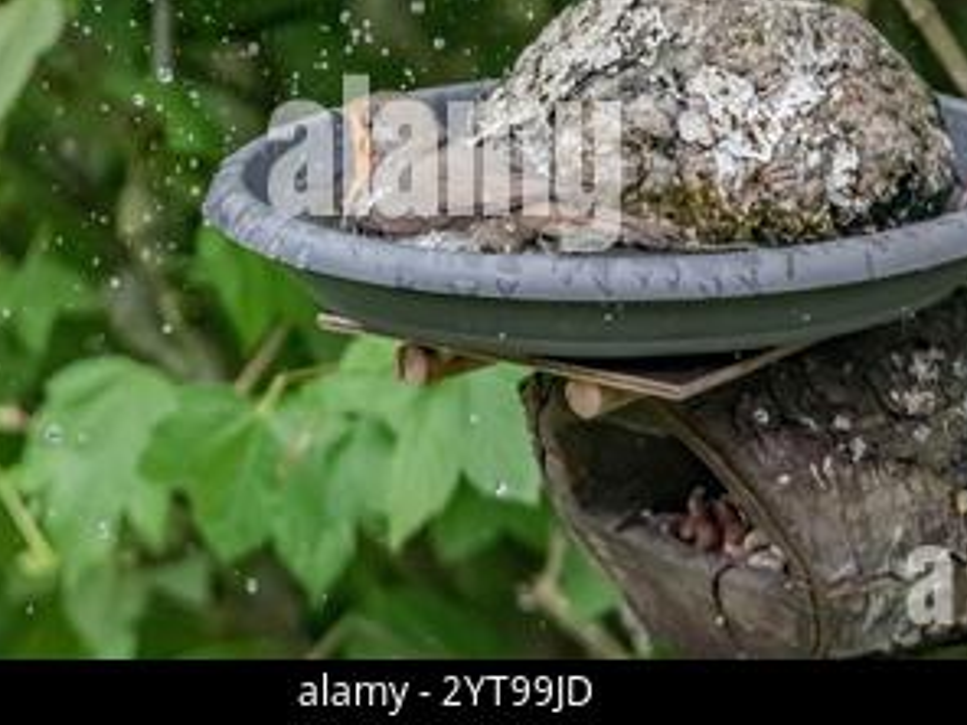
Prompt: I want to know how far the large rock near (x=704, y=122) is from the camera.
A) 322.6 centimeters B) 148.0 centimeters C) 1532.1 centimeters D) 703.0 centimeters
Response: B) 148.0 centimeters

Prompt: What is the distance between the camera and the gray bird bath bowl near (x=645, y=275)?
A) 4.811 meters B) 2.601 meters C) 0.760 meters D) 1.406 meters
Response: D) 1.406 meters

